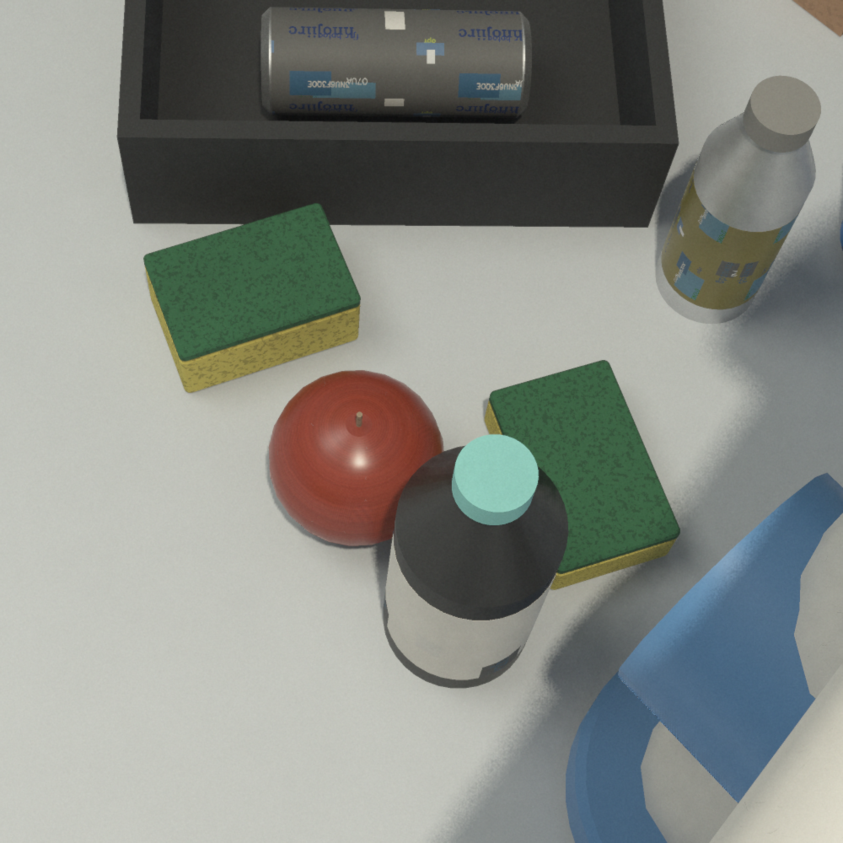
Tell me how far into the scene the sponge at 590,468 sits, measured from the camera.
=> approximately 72.1 centimeters
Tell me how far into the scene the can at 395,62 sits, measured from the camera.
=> approximately 78.1 centimeters
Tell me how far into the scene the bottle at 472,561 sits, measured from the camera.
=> approximately 58.6 centimeters
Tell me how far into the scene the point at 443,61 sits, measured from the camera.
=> approximately 78.2 centimeters
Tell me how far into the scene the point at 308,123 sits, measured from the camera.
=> approximately 73.4 centimeters
